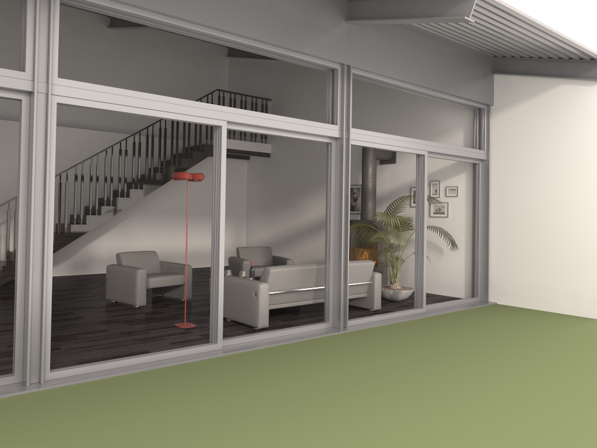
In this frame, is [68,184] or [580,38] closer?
[580,38]

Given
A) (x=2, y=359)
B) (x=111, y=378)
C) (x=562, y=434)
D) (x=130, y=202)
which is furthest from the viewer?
(x=130, y=202)

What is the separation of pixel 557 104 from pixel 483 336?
12.0 feet

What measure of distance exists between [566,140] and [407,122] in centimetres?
285

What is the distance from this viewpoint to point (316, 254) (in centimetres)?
1116

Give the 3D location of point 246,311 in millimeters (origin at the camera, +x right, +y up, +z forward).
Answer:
(-598, -1243, 5991)

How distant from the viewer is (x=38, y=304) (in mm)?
3922

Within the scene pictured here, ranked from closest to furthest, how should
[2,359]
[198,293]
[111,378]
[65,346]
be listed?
[111,378], [2,359], [65,346], [198,293]

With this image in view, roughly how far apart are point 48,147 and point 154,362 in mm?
1999

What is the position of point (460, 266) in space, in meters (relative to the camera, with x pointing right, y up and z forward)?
(2.65, -1.03, 8.46)

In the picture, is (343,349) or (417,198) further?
(417,198)

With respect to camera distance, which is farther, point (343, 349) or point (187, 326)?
point (187, 326)

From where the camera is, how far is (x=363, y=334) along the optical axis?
5.76 m

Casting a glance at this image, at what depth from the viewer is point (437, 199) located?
8827 mm

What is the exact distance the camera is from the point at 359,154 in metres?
10.3

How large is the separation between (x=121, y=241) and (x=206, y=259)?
214cm

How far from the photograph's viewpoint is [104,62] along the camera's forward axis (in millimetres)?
11936

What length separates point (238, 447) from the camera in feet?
9.63

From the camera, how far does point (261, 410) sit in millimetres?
3494

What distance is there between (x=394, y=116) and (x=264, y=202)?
431 cm

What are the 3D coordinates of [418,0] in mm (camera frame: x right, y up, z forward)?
(1220, 2073, 5261)

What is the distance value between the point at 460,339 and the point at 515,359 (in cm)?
80

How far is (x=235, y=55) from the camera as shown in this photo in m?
13.8
